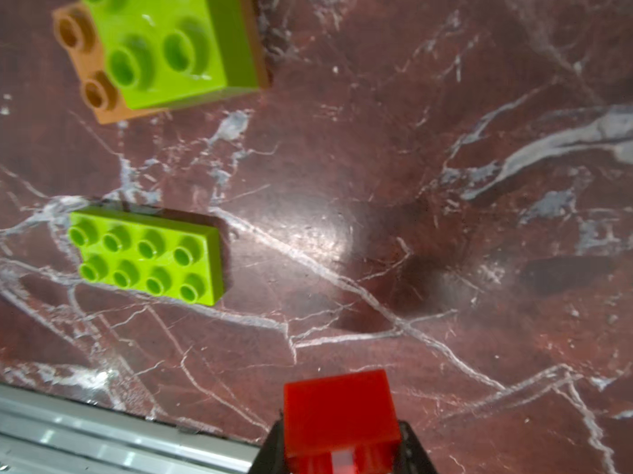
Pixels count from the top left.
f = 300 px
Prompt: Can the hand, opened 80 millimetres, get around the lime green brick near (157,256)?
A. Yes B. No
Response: A. Yes

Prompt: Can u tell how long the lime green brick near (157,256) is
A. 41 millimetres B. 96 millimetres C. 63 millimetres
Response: C. 63 millimetres

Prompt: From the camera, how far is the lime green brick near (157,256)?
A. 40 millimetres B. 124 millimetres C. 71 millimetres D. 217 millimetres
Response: B. 124 millimetres

